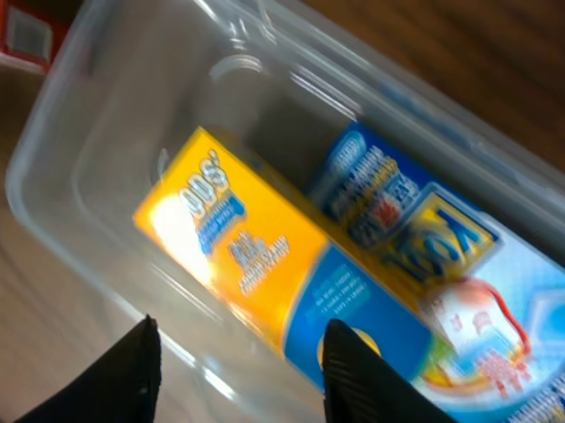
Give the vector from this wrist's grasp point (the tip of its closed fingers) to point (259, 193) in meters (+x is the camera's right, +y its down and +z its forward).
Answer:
(0.001, -0.042, 0.067)

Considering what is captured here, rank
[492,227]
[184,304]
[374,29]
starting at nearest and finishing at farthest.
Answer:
[492,227], [374,29], [184,304]

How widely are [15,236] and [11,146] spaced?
0.07 m

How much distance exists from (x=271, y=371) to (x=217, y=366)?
0.04m

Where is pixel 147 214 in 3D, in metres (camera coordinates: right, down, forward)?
(-0.062, 0.001, 0.170)

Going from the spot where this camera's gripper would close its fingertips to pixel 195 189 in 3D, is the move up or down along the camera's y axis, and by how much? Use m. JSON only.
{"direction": "up", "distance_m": 0.044}

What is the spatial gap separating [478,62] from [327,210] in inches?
4.37

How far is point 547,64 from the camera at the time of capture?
0.21 m

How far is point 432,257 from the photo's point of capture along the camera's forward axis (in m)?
0.20

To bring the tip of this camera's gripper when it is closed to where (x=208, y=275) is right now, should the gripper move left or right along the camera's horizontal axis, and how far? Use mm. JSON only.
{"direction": "left", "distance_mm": 23}

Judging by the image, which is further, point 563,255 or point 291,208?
point 563,255

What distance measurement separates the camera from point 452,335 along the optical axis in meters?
0.20

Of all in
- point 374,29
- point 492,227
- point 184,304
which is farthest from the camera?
point 184,304

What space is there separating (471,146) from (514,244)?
58mm

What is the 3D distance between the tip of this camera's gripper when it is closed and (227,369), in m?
0.18

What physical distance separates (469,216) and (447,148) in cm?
4.6

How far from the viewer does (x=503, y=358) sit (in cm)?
20.1

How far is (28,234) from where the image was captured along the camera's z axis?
267 mm

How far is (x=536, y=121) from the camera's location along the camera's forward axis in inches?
8.28

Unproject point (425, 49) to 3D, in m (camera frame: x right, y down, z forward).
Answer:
(0.076, -0.086, 0.211)

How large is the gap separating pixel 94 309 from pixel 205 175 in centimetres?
17.2

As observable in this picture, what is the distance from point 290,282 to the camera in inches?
6.58

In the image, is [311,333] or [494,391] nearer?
[311,333]

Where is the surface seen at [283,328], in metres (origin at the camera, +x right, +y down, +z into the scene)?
(0.000, 0.052, 0.171)

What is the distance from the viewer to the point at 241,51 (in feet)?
0.73

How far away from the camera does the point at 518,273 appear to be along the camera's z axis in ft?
0.63

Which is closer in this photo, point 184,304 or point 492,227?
point 492,227
